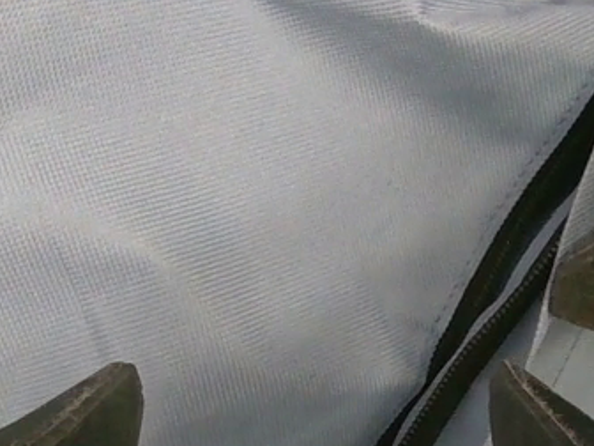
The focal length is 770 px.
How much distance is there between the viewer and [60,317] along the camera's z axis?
0.549 feet

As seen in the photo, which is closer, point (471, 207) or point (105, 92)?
point (105, 92)

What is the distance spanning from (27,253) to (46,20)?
4.8 centimetres

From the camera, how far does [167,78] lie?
174 millimetres

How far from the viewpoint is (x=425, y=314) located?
19.1 centimetres

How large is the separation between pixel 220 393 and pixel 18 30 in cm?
8.8

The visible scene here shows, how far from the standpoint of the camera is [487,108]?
0.184 meters

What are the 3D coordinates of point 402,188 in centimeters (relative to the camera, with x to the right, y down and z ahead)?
(2.6, -0.8, 18.7)

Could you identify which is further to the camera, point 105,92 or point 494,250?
point 494,250

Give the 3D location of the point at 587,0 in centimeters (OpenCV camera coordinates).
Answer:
(7.5, -5.7, 19.5)

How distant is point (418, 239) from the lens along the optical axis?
18.9 cm

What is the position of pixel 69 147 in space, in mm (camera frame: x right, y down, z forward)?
(-48, -16, 167)

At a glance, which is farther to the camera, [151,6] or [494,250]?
[494,250]

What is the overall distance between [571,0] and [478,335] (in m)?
0.088

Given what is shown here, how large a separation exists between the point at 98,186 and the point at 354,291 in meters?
0.064

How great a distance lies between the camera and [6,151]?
163 mm

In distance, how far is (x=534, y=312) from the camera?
19.6 cm

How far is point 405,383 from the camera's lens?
192 mm

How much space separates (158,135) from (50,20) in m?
0.031

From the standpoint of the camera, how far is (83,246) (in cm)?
16.8

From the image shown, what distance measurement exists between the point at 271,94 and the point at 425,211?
4.7 centimetres
